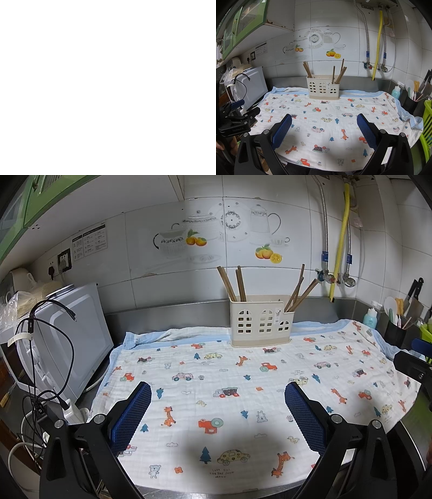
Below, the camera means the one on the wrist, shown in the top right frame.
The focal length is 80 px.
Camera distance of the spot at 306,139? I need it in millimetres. About 279 millimetres.
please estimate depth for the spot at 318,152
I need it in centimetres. About 23.2 centimetres.
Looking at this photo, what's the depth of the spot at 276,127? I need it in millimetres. About 75 millimetres.
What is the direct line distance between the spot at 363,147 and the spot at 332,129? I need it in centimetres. About 14.9 centimetres.
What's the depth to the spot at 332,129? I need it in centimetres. About 32.1 centimetres.
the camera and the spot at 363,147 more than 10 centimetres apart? Yep.
